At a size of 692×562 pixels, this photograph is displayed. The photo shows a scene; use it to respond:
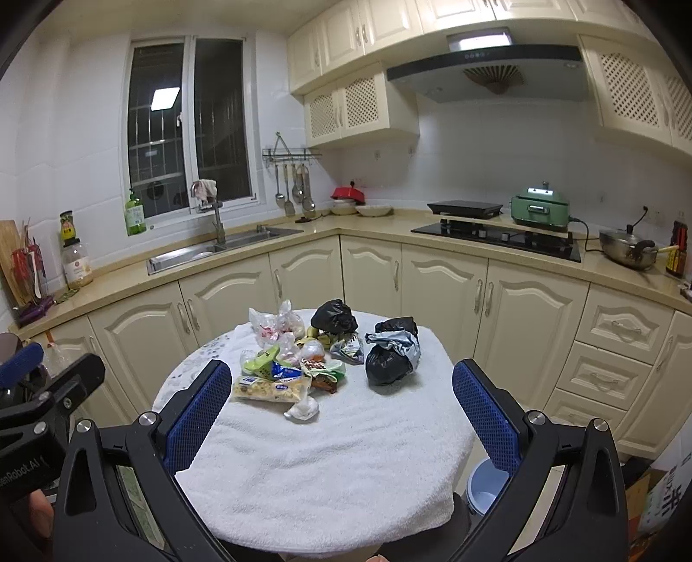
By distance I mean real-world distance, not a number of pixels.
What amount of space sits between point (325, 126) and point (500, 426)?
5.715 feet

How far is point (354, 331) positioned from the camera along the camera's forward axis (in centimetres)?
54.1

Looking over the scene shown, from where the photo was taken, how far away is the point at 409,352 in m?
0.364

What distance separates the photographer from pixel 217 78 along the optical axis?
117.3 cm

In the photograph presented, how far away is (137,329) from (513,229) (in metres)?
1.462

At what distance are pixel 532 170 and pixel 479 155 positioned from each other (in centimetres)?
29.2

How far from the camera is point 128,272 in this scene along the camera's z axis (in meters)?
0.926

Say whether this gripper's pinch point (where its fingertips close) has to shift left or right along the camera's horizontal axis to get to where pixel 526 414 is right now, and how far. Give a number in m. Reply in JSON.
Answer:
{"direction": "right", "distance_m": 0.060}

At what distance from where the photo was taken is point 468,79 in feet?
2.553

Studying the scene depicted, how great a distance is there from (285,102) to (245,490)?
1897 mm

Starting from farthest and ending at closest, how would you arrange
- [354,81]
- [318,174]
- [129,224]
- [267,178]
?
[318,174], [267,178], [354,81], [129,224]

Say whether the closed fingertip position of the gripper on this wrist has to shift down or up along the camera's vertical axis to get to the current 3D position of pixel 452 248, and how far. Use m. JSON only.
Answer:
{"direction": "up", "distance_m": 0.160}

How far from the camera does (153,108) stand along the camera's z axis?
1006mm

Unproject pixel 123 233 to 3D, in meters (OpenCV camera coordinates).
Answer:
(-1.124, -0.258, 1.032)

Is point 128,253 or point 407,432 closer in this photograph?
point 407,432

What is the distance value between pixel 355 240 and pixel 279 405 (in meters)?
0.975

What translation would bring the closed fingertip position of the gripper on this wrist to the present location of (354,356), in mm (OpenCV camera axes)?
(23, 87, 312)

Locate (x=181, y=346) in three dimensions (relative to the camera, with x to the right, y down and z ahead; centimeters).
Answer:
(-61.8, 24.6, 89.4)

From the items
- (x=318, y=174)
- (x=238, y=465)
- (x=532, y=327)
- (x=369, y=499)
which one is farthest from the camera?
(x=318, y=174)

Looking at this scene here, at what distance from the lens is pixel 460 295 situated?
3.010ft

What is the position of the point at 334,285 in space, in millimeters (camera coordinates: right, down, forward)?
(-28, 14, 1359)

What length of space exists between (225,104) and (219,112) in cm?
6.9

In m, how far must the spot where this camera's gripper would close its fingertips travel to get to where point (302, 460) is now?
0.226

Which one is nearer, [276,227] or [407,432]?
[407,432]

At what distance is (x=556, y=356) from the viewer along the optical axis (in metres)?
0.667

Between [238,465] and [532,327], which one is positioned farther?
[532,327]

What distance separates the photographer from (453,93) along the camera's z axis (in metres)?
0.977
